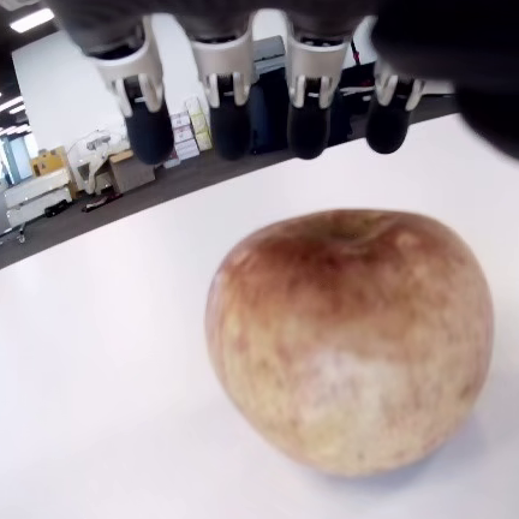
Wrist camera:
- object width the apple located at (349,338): 7cm
